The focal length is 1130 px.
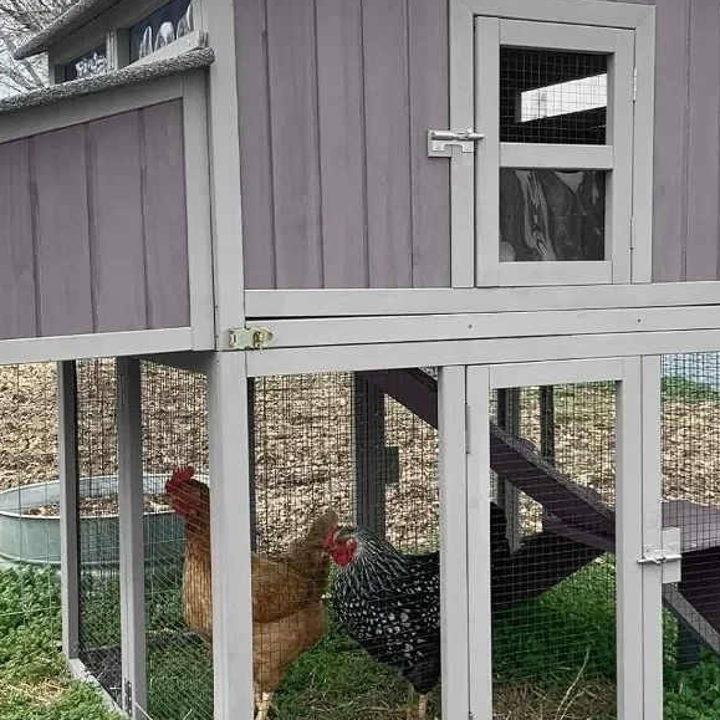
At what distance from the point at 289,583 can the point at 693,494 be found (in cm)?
218

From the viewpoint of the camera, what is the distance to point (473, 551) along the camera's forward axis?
11.0 ft

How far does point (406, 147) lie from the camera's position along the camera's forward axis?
3153 millimetres

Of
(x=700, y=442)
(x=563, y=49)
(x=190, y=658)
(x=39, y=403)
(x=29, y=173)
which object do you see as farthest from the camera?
(x=39, y=403)

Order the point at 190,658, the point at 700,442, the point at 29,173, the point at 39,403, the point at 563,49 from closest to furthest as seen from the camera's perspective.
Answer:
the point at 29,173, the point at 563,49, the point at 190,658, the point at 700,442, the point at 39,403

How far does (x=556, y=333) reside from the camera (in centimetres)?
339

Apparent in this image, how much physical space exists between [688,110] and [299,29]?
4.18ft

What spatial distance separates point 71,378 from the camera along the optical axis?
179 inches

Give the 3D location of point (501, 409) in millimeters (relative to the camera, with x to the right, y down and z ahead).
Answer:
(629, 221, 4969)

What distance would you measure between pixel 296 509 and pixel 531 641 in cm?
209

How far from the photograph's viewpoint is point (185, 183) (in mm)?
2956

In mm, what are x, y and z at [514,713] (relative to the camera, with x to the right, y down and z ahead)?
(557, 1272, 4057)

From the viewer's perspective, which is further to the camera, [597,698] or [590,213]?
[597,698]

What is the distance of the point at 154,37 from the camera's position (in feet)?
11.3

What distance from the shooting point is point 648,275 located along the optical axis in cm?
347

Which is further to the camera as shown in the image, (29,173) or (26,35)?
(26,35)

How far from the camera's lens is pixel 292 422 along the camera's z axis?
465 cm

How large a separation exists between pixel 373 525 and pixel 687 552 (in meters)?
1.66

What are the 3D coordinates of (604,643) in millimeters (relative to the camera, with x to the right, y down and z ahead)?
(934, 1080, 4266)

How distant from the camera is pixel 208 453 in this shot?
3272 millimetres

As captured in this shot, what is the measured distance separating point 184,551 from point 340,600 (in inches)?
23.1

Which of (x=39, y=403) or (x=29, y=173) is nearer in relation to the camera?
(x=29, y=173)

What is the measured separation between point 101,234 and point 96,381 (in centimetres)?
178
